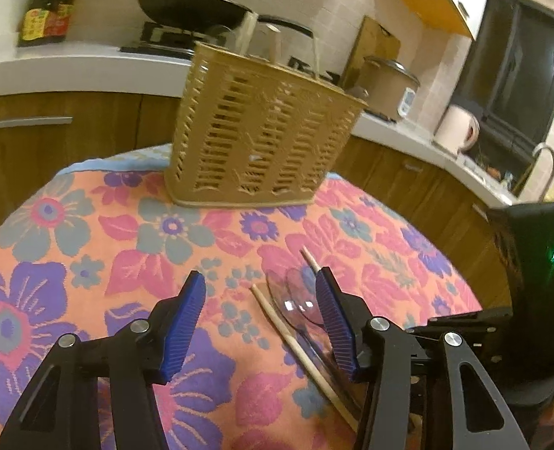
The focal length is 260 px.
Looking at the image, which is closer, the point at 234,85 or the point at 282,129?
the point at 234,85

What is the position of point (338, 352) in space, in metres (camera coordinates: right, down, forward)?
(0.023, 0.047, 0.086)

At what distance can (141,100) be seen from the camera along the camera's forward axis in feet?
0.98

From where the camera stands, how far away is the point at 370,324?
79 mm

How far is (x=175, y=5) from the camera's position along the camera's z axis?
36.0 centimetres

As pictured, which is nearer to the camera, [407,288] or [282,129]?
[282,129]

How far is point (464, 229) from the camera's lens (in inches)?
32.32

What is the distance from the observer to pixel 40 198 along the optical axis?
156mm

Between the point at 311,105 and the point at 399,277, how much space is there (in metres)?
0.21

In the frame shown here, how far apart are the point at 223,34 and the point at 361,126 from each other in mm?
424

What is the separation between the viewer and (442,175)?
35.08 inches

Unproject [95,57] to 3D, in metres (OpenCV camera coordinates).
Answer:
(-0.230, -0.212, 0.217)

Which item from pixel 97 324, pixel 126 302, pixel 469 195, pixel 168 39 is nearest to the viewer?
pixel 97 324

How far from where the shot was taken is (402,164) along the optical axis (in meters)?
0.73

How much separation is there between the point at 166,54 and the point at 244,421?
1.641 feet

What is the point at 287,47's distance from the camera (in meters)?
0.87

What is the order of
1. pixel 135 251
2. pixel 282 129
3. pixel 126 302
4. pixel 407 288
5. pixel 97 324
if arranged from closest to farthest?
1. pixel 97 324
2. pixel 126 302
3. pixel 135 251
4. pixel 282 129
5. pixel 407 288

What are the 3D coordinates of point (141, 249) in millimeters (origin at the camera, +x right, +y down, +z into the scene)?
(-102, 19, 176)

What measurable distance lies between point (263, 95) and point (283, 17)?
0.91 metres

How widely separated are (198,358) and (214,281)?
0.06 metres

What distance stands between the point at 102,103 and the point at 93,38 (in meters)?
0.61

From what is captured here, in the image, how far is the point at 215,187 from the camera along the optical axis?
9.34 inches

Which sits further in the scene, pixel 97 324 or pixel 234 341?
pixel 234 341
